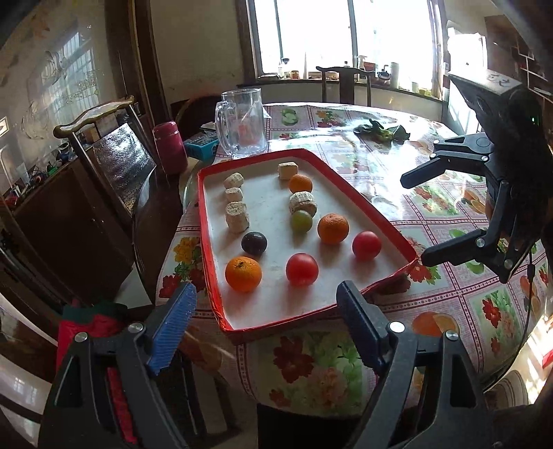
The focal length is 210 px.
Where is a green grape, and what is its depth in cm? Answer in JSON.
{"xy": [302, 222], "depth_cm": 24.8}
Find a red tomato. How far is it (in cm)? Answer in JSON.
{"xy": [302, 268], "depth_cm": 18.7}
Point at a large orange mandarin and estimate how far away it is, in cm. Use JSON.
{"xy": [242, 271], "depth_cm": 19.0}
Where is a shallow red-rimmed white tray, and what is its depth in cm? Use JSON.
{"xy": [275, 306], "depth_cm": 18.9}
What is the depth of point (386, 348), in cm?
6.2
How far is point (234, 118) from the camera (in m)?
0.371
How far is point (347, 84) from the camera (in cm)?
127.1
